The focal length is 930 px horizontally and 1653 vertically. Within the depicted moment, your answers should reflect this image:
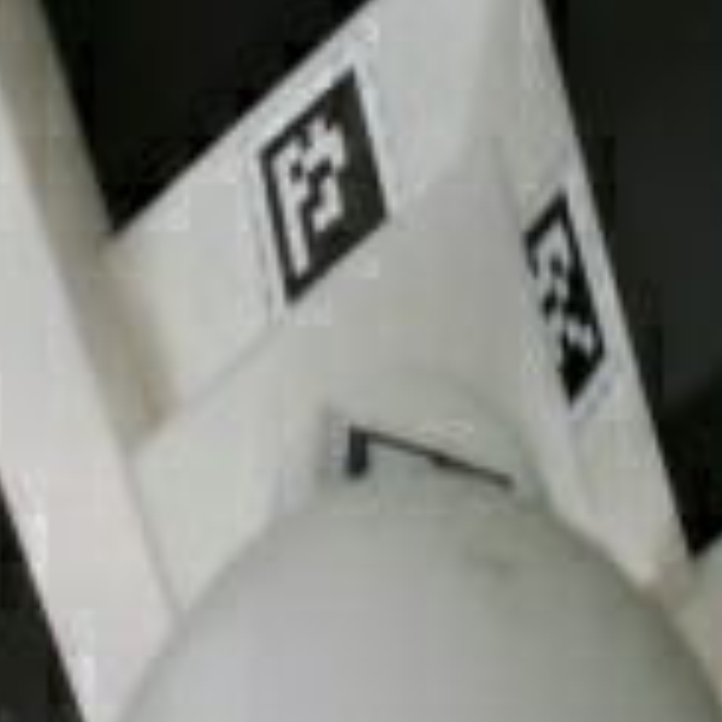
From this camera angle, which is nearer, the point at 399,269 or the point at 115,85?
the point at 399,269

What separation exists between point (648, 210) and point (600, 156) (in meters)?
0.011

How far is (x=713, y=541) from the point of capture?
194 mm

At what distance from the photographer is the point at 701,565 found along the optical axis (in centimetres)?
19.2

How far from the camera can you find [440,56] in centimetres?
16.7

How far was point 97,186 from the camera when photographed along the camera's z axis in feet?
0.617

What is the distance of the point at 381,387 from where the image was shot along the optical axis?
0.415ft

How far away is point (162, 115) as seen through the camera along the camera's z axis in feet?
0.609

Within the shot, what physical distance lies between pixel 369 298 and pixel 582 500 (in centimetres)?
3.3

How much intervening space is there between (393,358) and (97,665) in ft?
0.251

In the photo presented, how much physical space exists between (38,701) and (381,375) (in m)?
0.115

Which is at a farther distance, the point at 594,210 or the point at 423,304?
the point at 594,210

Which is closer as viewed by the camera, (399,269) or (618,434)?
(399,269)

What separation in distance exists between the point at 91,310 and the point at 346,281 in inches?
2.59

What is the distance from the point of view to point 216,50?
0.184 meters

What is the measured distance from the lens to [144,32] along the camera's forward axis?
0.184 meters

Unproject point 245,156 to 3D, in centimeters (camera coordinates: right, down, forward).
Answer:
(-2.2, -2.2, 17.7)

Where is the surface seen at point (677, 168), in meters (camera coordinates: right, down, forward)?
(0.061, -0.021, 0.183)

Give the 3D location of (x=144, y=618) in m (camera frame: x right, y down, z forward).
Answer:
(-0.040, 0.027, 0.170)

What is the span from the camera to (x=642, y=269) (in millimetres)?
186

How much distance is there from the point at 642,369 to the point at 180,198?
0.094 meters
